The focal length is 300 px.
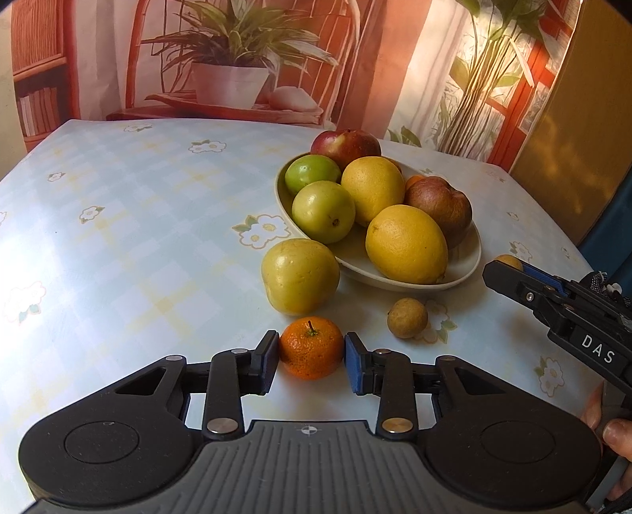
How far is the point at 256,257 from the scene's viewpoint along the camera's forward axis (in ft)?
0.662

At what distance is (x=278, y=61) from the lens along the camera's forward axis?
0.404m

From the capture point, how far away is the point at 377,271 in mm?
208

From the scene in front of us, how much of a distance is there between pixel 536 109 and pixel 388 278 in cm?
64.9

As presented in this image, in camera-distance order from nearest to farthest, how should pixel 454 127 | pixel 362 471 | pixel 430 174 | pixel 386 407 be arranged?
pixel 362 471 < pixel 386 407 < pixel 430 174 < pixel 454 127

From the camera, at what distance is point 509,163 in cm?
59.4

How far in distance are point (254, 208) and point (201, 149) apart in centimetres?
12.2

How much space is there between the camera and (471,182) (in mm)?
391

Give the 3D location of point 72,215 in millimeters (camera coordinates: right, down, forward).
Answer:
(-208, -38, 190)

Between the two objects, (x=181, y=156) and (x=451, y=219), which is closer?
(x=451, y=219)

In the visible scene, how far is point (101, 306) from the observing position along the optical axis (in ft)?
0.479

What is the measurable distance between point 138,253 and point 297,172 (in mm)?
136

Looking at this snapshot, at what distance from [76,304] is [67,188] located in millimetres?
154

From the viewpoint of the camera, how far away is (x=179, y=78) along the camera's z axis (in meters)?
0.400

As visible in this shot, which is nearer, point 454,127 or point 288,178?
point 288,178

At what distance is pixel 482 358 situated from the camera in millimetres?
177

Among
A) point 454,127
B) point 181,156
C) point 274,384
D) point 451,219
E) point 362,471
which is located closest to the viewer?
point 362,471

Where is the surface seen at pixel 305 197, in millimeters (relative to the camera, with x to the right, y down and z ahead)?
(-7, -40, 200)

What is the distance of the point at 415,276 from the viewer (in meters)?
0.181

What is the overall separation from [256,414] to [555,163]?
0.799m

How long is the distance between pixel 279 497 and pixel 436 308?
0.189 metres

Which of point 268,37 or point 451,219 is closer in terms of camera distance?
point 451,219

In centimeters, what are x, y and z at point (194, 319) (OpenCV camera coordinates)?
(-7.0, 3.6, 15.8)
